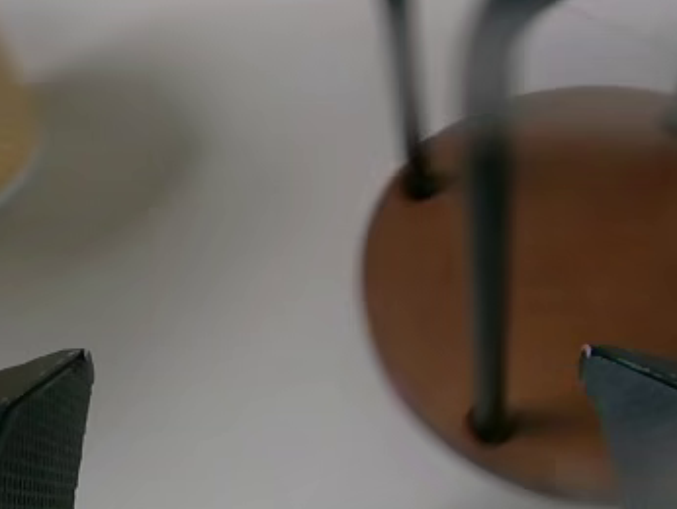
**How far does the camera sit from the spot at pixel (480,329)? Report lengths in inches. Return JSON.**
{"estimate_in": 5.4}

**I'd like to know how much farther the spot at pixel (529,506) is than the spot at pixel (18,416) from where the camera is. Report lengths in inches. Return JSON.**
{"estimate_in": 3.3}

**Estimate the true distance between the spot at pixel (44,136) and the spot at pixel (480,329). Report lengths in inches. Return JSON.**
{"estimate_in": 6.6}

